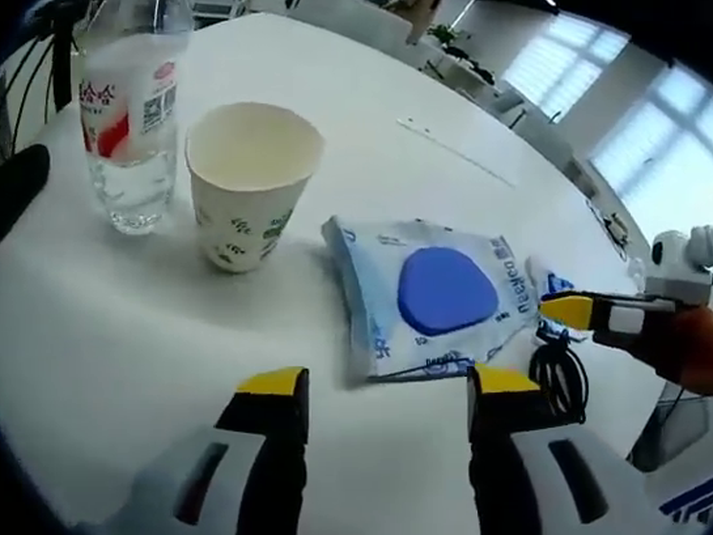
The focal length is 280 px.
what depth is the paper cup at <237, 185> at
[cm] 9.5 centimeters
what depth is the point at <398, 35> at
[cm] 74.9 centimeters
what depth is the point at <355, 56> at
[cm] 54.7 centimeters
